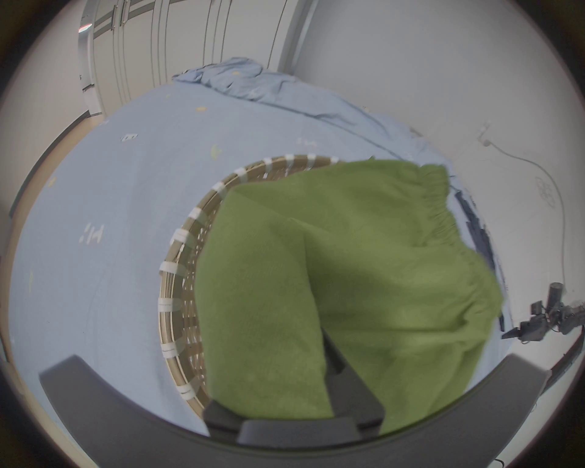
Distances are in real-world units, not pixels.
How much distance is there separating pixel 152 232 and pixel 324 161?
0.218 meters

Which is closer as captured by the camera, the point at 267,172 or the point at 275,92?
the point at 267,172

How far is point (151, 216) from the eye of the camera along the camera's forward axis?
156 mm

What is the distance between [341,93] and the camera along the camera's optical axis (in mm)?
1041

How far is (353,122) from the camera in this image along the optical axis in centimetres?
45.9

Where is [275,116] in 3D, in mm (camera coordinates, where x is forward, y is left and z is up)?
(364, 48, 320)

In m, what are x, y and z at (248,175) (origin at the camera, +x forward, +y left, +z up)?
(0.130, 0.039, 0.052)

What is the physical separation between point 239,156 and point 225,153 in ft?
0.084

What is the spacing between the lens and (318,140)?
0.349m

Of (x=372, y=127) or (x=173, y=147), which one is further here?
(x=372, y=127)

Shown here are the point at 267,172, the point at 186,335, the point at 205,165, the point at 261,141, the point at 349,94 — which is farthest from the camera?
the point at 349,94

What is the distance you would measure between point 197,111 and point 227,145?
204mm

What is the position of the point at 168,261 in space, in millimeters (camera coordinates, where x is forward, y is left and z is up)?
(73, 69, -15)

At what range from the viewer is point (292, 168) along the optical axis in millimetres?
159

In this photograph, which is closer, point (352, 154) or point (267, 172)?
point (267, 172)

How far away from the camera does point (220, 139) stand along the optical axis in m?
0.258

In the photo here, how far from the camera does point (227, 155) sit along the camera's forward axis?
0.240 metres

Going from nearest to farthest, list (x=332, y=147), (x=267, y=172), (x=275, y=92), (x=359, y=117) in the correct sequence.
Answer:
(x=267, y=172) → (x=332, y=147) → (x=275, y=92) → (x=359, y=117)

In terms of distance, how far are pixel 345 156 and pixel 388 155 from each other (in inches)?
10.11

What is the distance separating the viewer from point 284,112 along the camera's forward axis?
1.289 feet

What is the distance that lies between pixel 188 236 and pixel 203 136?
279 mm

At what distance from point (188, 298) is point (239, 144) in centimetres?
28.0

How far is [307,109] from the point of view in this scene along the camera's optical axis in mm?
413
